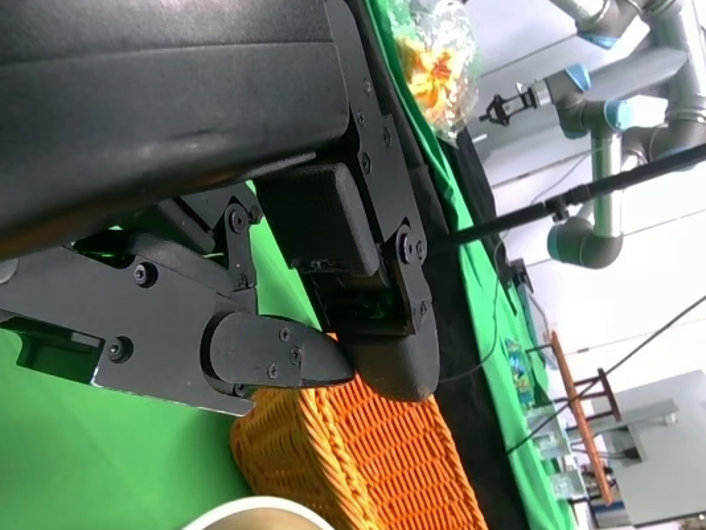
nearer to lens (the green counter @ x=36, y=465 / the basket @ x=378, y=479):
The green counter.
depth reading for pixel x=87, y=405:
0.25 m.
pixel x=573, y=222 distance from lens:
1.54 m.
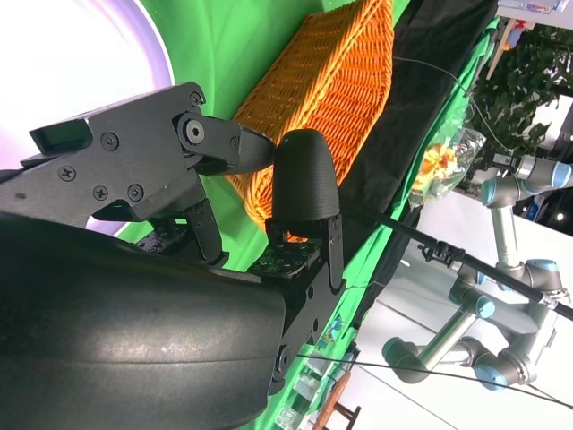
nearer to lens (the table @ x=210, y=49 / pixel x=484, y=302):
The table @ x=210, y=49.
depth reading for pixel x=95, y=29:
0.21 m.
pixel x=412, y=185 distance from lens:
1.06 m.
